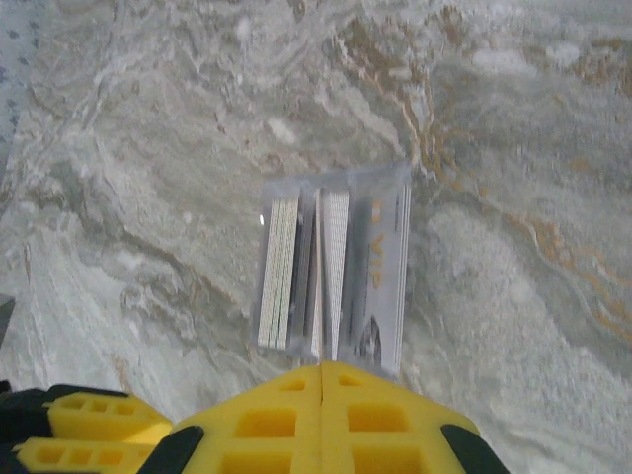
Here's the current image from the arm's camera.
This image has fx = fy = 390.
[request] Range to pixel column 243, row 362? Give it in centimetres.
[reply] around 29.1 centimetres
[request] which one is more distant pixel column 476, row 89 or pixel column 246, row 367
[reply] pixel column 246, row 367
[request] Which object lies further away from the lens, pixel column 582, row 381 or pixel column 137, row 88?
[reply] pixel column 137, row 88
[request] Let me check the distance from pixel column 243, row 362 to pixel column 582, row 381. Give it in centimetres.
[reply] around 21.4 centimetres
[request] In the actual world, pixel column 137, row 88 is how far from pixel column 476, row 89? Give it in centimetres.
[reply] around 33.3 centimetres
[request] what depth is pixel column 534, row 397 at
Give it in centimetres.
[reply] around 20.1 centimetres
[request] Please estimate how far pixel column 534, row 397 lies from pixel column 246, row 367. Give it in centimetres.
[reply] around 19.0 centimetres
